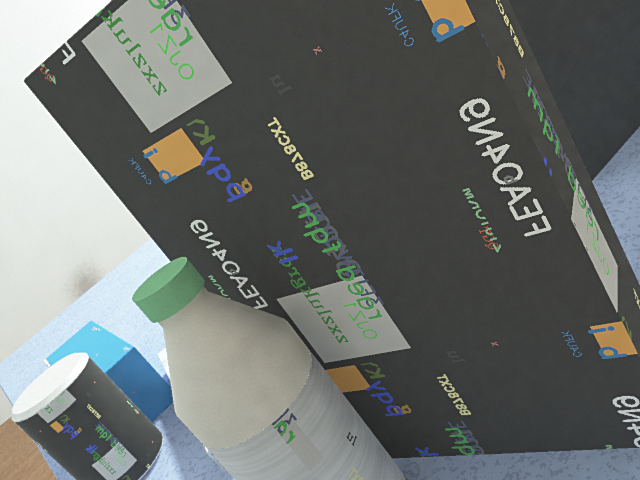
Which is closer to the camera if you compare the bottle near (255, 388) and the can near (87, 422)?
The bottle

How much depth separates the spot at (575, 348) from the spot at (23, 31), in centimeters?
~277.4 cm

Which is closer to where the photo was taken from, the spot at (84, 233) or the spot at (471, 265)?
The spot at (471, 265)

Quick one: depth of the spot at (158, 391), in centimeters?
~57.8 cm

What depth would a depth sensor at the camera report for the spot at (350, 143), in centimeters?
~23.6 cm

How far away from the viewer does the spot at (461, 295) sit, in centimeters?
~26.1 cm

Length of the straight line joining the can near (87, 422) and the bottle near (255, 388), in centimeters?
~28.1 cm

